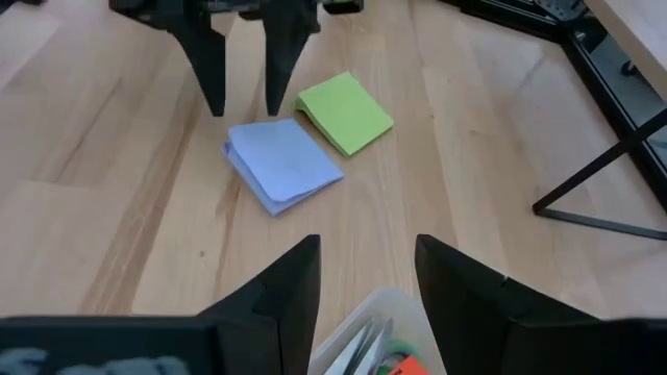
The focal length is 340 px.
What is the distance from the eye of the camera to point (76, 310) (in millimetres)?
191

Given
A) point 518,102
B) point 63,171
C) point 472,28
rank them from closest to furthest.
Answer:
point 63,171
point 518,102
point 472,28

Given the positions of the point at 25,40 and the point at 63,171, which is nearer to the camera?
the point at 63,171

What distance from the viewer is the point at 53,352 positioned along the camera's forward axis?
0.036m

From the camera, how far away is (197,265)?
22.3 centimetres

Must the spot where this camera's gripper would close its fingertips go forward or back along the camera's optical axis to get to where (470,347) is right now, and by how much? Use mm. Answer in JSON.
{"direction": "back", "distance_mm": 37}

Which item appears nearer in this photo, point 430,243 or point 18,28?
point 430,243

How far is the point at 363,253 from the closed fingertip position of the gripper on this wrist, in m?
0.156

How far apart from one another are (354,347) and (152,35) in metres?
0.336

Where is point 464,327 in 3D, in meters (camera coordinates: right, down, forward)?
(0.028, 0.031, 0.074)

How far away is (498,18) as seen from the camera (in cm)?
56.8

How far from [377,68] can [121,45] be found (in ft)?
0.873

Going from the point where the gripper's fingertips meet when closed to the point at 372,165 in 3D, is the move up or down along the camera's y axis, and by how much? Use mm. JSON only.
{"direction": "up", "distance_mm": 41}

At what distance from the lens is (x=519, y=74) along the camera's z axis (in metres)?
0.491

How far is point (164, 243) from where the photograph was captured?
22.5 cm

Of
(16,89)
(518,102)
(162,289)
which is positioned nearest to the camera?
(162,289)

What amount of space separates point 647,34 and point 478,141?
15.8 cm

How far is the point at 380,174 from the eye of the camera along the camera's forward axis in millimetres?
311

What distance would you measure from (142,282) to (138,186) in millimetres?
72

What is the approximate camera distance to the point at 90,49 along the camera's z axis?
29.9 cm

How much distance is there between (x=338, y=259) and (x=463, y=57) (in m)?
0.370

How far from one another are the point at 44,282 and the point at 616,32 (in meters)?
0.459

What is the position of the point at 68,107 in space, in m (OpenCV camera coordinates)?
(-0.209, -0.063, 0.261)

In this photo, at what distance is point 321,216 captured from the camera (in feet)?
0.886

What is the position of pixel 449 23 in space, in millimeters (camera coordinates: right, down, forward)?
(178, -258, 523)

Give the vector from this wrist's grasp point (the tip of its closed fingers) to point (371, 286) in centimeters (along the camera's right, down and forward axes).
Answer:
(1.6, 5.4, 13.9)

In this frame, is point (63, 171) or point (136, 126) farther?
point (136, 126)
